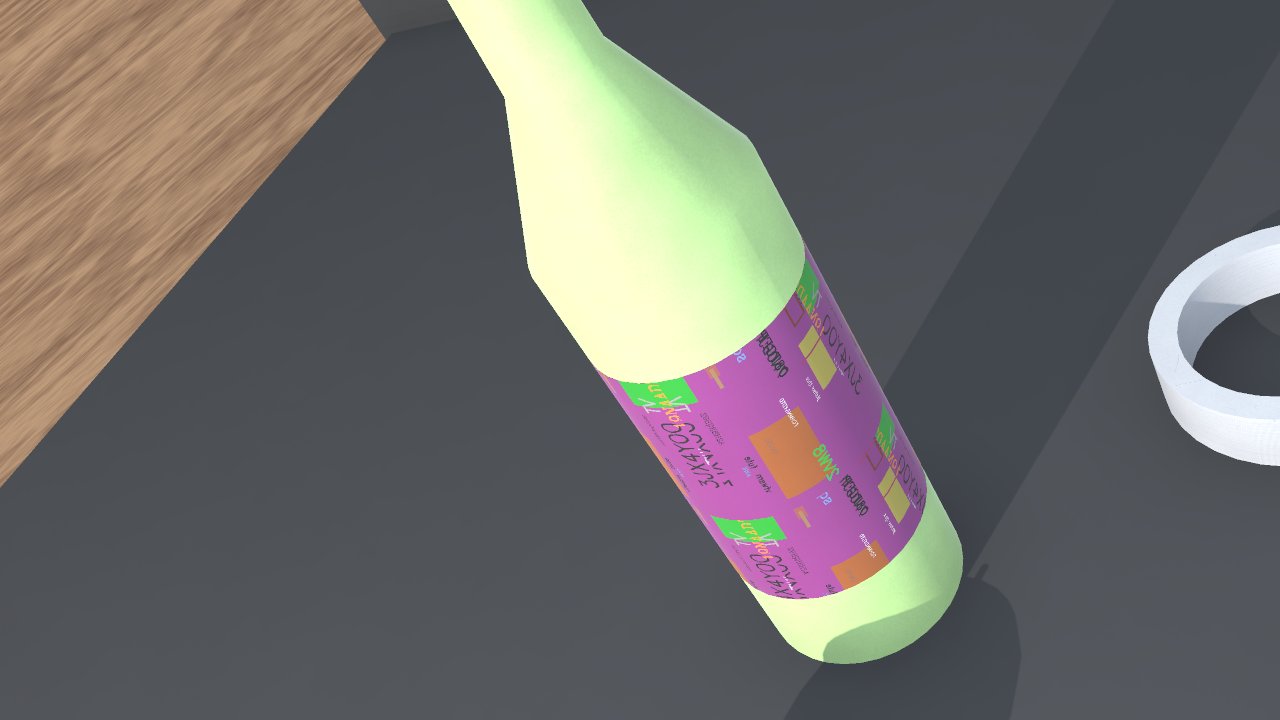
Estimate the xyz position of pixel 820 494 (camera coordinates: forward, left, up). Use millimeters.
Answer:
(426, -57, -43)

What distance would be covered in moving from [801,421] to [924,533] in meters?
0.082

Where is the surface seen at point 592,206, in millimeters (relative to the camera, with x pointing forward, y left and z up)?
(365, 13, 42)

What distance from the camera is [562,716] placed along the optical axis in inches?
20.76

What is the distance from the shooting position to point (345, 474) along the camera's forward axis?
0.721 m

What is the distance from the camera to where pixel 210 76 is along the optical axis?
2440 millimetres

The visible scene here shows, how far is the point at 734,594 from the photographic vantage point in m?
0.530

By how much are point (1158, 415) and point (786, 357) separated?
0.177m

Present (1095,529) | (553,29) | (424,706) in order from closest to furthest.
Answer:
1. (553,29)
2. (1095,529)
3. (424,706)

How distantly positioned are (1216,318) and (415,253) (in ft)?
1.669

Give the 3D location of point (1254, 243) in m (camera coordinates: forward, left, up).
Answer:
(0.499, -0.227, 0.043)

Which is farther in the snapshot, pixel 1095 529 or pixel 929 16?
pixel 929 16

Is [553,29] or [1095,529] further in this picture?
[1095,529]

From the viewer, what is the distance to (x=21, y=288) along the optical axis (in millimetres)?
2320

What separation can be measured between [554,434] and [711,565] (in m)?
0.140

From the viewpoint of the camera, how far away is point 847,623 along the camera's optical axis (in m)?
0.464

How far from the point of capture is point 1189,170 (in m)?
0.579

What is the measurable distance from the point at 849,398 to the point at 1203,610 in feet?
0.439

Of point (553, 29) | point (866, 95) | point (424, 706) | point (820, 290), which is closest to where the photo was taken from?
point (553, 29)

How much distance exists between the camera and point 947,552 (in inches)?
18.74

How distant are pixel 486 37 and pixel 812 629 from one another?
23.8 cm

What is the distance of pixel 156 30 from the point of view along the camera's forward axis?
2.363m
